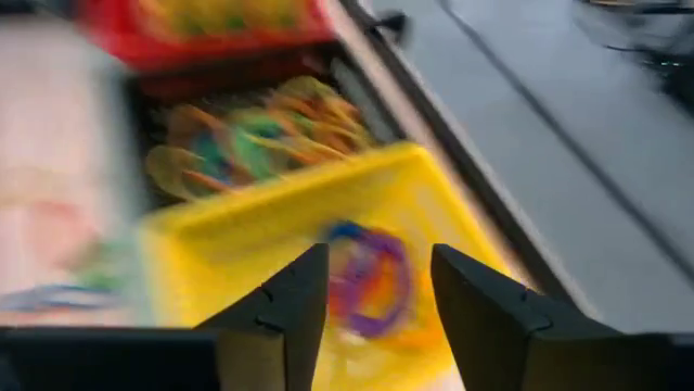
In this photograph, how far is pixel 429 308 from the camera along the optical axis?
0.219 meters

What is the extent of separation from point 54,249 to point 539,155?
6.315ft

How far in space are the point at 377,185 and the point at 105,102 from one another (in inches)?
15.62

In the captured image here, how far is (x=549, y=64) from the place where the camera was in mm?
2202

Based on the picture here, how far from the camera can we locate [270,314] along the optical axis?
0.204ft

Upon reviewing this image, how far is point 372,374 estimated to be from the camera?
19.7 cm

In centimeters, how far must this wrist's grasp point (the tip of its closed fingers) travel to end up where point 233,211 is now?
9.3

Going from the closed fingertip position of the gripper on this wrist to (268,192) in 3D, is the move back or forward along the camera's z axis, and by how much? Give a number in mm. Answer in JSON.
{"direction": "forward", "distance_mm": 71}

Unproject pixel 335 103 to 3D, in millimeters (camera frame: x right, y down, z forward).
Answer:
(-9, -70, 264)

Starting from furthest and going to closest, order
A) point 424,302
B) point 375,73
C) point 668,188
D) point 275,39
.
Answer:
point 668,188
point 375,73
point 275,39
point 424,302

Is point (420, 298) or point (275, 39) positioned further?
point (275, 39)

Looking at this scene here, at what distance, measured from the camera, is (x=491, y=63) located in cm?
211.4

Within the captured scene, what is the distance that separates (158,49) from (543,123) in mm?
2086

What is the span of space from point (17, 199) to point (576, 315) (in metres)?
0.472

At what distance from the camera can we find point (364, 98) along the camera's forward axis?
0.851 feet

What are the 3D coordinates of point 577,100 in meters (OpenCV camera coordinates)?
(1.351, -0.571, 2.060)

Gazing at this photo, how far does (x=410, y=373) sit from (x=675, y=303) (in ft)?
6.137

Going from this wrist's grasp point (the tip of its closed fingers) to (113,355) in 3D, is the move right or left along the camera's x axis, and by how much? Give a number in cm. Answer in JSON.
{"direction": "left", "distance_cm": 3.4}

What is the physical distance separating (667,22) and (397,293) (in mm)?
3695

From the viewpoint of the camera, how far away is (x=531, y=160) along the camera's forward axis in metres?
1.749

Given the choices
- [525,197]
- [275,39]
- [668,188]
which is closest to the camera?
[275,39]

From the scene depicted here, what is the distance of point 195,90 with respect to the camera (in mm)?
234

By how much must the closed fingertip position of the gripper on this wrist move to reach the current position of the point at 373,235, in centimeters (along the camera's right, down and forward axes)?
(0.6, 0.6, 12.3)

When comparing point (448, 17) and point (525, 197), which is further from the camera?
point (448, 17)

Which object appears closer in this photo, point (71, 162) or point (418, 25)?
point (71, 162)

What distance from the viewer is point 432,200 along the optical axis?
0.219 meters

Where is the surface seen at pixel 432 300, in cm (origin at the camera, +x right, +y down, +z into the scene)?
(5.3, 6.5, 22.2)
